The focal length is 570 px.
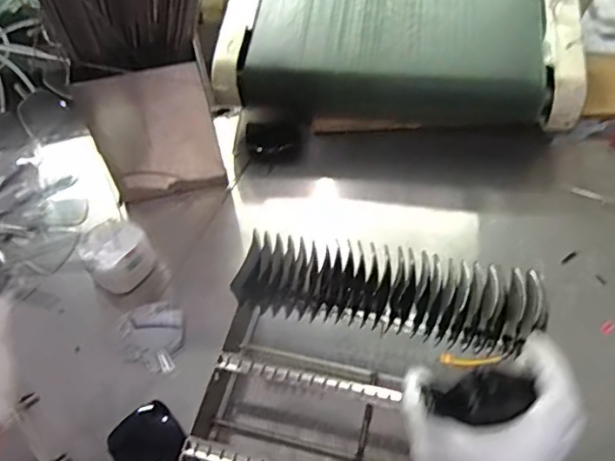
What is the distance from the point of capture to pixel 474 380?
331 millimetres

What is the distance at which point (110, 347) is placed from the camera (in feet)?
2.191

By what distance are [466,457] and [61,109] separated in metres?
0.846

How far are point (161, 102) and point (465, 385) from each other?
0.513 metres

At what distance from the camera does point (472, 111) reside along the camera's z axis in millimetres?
793

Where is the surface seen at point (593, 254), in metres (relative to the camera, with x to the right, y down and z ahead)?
(0.342, 0.029, 0.688)

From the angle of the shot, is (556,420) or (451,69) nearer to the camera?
(556,420)

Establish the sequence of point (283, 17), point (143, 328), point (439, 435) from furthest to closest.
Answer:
point (283, 17)
point (143, 328)
point (439, 435)

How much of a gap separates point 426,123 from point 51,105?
0.600m

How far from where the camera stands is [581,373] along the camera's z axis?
60.2 centimetres

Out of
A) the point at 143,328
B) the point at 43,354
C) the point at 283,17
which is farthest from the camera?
the point at 283,17

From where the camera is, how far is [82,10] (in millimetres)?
630

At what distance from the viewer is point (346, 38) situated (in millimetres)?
801

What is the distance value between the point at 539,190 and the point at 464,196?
101 mm

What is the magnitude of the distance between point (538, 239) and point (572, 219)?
0.057m

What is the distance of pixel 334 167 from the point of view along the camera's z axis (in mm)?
860

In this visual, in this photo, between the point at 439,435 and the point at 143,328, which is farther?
the point at 143,328

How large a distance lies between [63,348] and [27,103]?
45.4 centimetres

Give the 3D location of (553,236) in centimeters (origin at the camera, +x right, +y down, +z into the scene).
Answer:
(30.4, 0.7, 71.0)

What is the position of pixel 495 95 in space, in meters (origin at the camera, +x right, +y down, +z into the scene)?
(0.250, -0.180, 0.763)

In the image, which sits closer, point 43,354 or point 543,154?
point 43,354

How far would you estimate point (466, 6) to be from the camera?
0.808 m

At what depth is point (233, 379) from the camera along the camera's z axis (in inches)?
23.93
